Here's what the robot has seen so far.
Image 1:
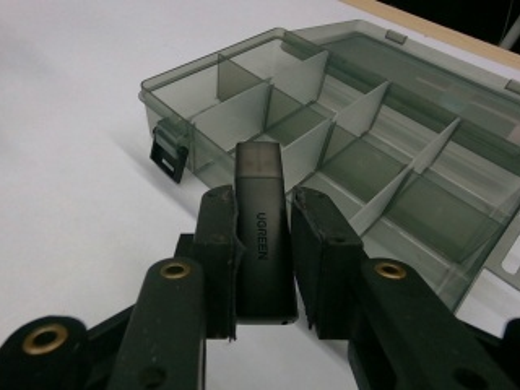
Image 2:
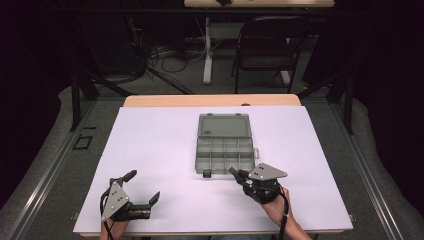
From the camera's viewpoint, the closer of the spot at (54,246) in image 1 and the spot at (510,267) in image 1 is the spot at (54,246) in image 1.
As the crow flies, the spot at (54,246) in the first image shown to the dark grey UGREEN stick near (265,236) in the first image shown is 13.9 cm.
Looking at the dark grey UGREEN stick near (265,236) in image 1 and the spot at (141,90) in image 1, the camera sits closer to the dark grey UGREEN stick near (265,236) in image 1.
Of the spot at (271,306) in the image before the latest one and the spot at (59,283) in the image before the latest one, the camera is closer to the spot at (271,306) in the image before the latest one.
